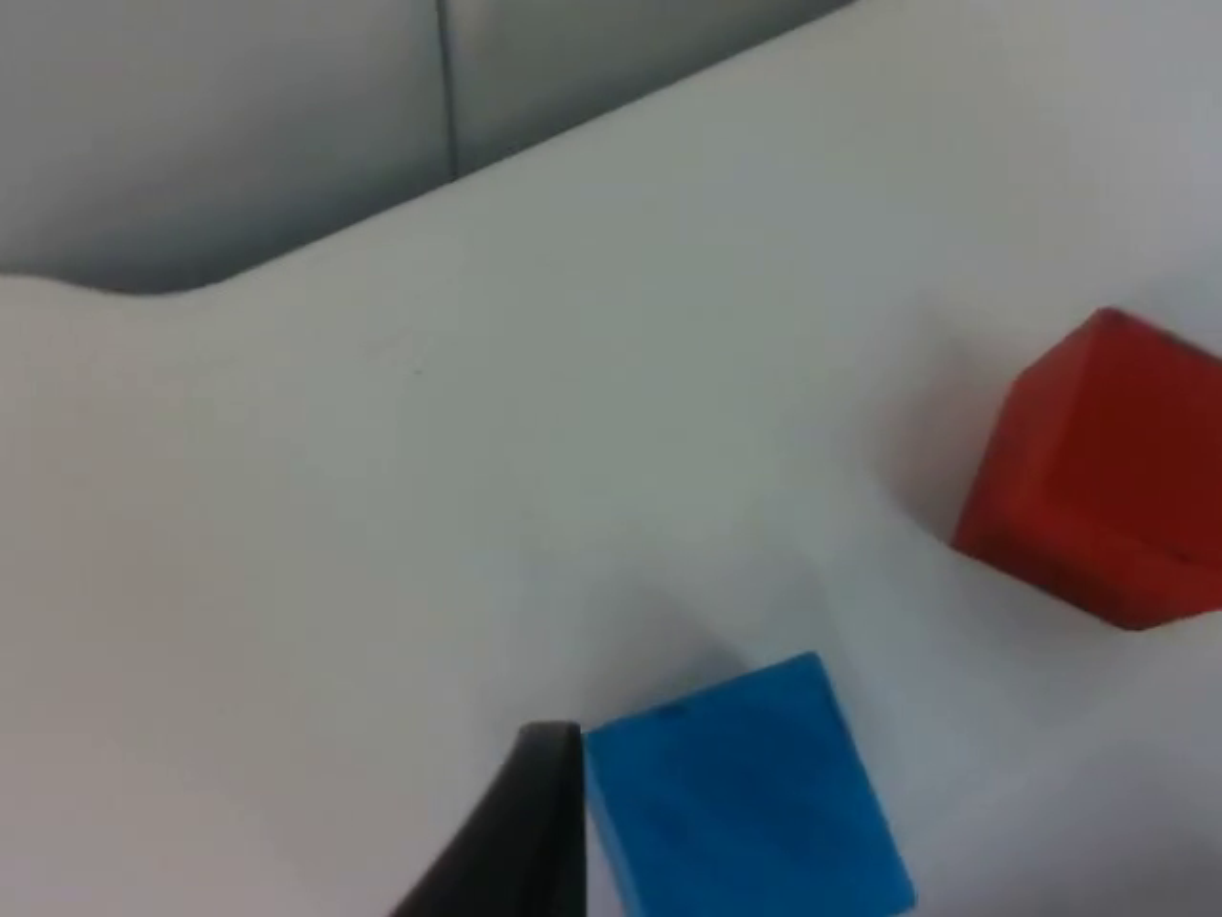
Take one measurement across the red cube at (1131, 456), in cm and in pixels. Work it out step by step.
Actual size ≈ 6.6 cm
Opposite edges: (1073, 605), (1178, 338)
Size in the image = √((1178 − 1073)² + (605 − 338)²) = 287 px
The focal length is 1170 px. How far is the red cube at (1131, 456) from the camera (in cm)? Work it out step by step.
Distance = focal length × actual size ÷ size in the image = 1170 × 6.6 ÷ 287 = 26.9 cm
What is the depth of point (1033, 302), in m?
0.313
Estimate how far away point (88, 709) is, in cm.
25.5
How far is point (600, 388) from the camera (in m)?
0.292
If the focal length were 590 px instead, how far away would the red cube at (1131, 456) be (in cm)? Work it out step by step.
Distance = focal length × actual size ÷ size in the image = 590 × 6.6 ÷ 287 = 13.6 cm
